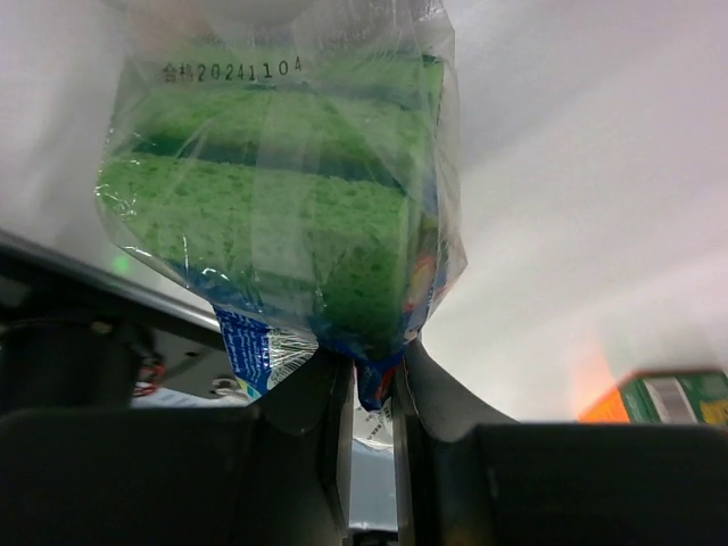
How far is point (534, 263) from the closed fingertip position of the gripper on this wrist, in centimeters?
10.1

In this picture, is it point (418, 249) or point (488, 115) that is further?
point (488, 115)

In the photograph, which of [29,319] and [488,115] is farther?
[29,319]

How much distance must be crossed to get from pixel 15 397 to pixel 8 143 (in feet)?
0.341

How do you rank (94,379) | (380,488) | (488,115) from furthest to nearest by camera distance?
(380,488)
(94,379)
(488,115)

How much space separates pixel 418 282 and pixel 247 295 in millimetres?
44

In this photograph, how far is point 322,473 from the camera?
0.201ft

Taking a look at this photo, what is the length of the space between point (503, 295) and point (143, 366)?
0.668 feet

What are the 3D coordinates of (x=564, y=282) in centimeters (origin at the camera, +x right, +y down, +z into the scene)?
(9.9, 0.5, 22.4)

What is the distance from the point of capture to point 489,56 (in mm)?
127

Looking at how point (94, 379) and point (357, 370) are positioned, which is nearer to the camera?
point (357, 370)

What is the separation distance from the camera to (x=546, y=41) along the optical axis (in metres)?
0.124

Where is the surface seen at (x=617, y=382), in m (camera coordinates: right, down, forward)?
(0.191, 0.084, 0.340)

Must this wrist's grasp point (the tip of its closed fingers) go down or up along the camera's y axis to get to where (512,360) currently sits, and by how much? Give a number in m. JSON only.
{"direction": "down", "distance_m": 0.039}

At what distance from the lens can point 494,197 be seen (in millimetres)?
174

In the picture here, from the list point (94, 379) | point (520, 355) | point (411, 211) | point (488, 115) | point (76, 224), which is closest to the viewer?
point (411, 211)

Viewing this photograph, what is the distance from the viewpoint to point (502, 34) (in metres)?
0.122

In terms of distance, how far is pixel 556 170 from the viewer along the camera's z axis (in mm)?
163

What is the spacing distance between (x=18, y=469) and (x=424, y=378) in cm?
7.1

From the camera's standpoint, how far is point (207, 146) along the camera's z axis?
114 millimetres

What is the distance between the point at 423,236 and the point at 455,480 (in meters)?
0.074

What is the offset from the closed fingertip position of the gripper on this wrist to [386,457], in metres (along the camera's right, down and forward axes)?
(0.017, 0.185, 0.342)

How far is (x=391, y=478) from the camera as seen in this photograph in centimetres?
56.2

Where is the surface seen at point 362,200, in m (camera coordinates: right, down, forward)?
(-0.002, -0.017, 0.107)

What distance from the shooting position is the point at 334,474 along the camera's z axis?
0.073m

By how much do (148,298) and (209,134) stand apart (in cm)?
13.9

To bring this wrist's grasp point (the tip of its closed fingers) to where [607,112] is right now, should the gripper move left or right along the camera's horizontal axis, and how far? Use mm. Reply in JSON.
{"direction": "right", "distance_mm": 77}
